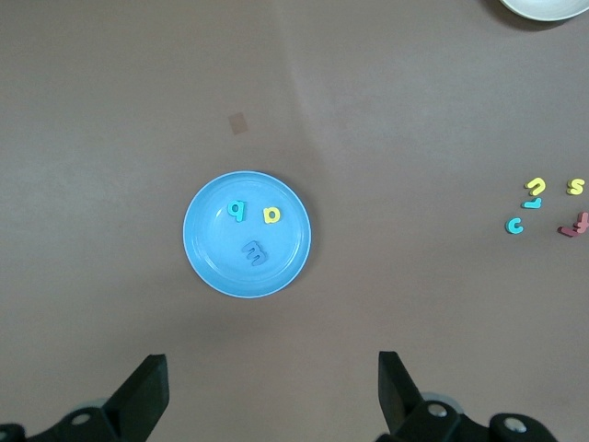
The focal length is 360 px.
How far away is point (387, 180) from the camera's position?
55.9 cm

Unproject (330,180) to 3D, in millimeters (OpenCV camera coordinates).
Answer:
(52, -69, 561)

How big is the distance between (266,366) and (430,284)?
0.305m

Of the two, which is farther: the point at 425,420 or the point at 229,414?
the point at 229,414

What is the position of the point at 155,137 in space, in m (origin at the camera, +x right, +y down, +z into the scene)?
(-0.223, -0.137, 0.557)

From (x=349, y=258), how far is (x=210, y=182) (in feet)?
0.813

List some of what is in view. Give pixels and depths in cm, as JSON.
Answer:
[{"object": "blue plate", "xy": [210, 260], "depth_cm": 57.1}]

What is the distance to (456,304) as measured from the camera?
0.582m

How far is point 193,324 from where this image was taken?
59.5 centimetres

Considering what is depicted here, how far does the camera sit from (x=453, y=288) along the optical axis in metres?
0.579

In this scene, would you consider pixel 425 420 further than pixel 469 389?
No

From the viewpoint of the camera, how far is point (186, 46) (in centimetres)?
53.8

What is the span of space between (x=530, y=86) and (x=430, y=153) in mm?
179

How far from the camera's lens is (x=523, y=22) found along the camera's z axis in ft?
1.723

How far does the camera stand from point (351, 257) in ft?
1.888

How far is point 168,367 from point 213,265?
0.658ft

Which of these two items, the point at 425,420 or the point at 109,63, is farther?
the point at 109,63

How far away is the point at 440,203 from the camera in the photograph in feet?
1.843
